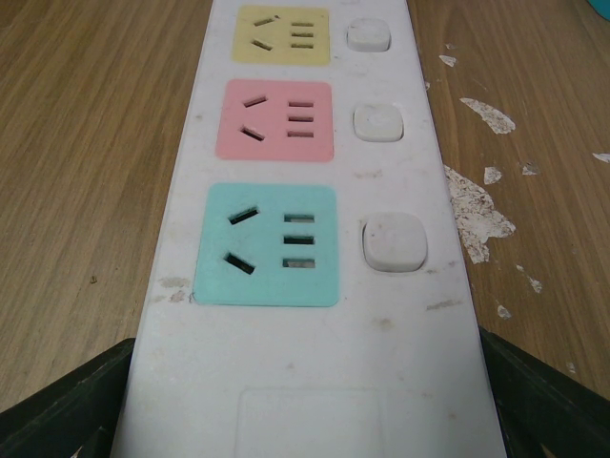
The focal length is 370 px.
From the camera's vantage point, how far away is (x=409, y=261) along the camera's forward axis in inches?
3.60

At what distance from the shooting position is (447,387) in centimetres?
7.7

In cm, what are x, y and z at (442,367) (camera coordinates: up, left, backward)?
(-2.9, -2.9, -7.9)

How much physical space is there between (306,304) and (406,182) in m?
0.046

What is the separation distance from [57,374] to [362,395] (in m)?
0.084

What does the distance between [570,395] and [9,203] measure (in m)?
0.162

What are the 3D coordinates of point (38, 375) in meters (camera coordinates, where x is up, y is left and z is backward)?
(-0.040, 0.073, -0.101)

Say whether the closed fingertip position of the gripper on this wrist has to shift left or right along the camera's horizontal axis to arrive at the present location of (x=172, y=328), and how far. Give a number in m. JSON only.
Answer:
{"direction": "left", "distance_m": 0.030}

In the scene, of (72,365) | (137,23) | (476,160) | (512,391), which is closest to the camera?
(512,391)

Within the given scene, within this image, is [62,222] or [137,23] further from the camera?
[137,23]

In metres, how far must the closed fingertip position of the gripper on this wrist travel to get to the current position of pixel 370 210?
0.042

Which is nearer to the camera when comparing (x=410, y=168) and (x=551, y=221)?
(x=410, y=168)

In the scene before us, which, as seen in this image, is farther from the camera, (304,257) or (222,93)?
(222,93)

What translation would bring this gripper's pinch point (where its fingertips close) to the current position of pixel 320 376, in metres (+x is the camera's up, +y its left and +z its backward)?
(0.003, -0.002, 0.019)

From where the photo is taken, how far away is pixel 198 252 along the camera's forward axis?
90mm

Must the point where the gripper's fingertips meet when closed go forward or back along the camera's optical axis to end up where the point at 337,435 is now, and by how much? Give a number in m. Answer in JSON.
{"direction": "back", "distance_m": 0.023}

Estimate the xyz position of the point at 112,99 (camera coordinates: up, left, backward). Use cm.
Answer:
(5.4, 8.0, -15.3)

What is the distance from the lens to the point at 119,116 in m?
0.148

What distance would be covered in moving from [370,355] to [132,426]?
5.0 centimetres

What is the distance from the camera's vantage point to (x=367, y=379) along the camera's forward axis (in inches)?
3.04

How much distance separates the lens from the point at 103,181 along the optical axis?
0.133 meters

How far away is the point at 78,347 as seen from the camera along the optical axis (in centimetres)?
10.5

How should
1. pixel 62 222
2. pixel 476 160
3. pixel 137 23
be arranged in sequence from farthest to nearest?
pixel 137 23
pixel 476 160
pixel 62 222

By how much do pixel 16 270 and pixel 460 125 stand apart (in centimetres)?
17.7

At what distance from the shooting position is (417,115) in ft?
0.389

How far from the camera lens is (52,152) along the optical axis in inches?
5.40

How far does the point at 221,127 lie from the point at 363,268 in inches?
2.32
